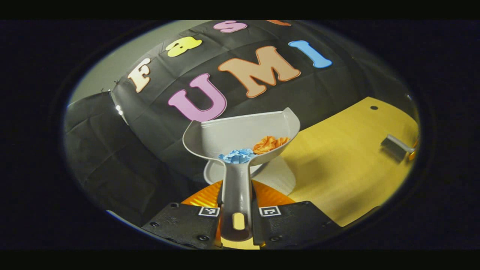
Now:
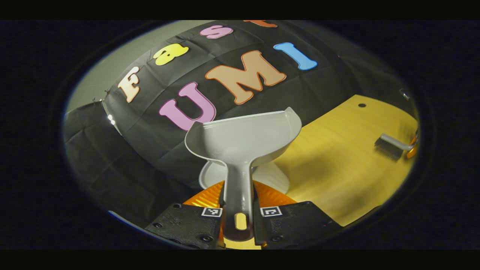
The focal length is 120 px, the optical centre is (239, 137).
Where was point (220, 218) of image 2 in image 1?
on the gripper
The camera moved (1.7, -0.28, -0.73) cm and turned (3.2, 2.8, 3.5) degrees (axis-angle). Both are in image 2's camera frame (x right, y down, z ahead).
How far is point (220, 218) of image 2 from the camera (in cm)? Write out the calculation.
Same point in image 1: it moves with the camera, so can't triangulate
Depth ≈ 5.9 cm
